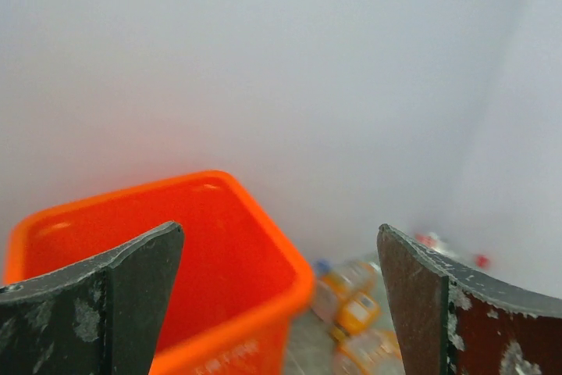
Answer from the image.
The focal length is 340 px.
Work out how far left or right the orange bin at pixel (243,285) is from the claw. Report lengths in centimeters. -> It comes to 7.6 centimeters left.
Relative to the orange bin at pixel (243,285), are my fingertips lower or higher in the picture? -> In the picture, the fingertips appear higher than the orange bin at pixel (243,285).
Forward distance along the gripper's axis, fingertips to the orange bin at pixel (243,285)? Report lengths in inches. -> I'd say 5.8 inches.
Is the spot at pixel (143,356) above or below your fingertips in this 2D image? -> The spot at pixel (143,356) appears below the fingertips in the 2D image.
